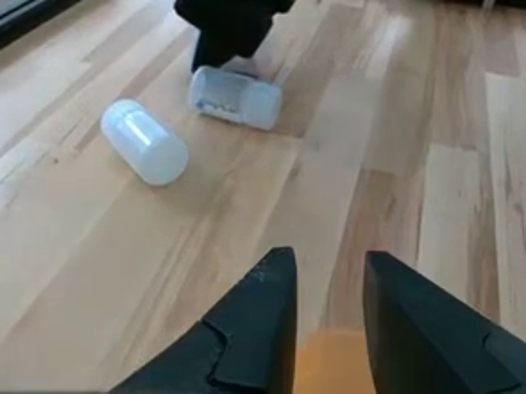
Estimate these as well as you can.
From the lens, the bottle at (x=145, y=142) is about 35.7 cm away.
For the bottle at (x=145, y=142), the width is 3.1 cm.
